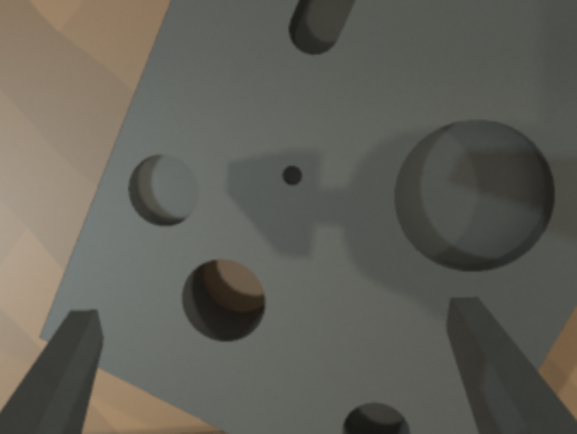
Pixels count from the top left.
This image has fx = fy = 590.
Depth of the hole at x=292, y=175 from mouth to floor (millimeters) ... 7 mm
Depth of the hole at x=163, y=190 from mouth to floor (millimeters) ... 7 mm
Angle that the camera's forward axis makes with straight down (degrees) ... 13°
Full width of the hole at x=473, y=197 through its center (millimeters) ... 51 mm
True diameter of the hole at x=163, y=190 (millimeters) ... 26 mm
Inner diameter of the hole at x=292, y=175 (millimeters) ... 7 mm
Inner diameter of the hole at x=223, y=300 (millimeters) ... 31 mm
